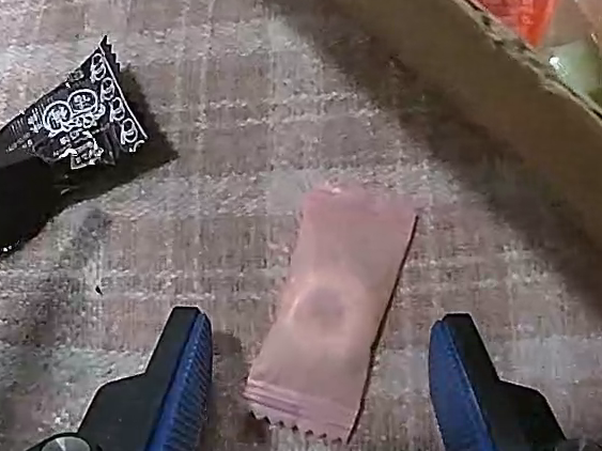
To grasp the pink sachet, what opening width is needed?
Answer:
2.0 cm
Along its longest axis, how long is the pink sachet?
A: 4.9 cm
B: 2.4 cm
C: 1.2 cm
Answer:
A
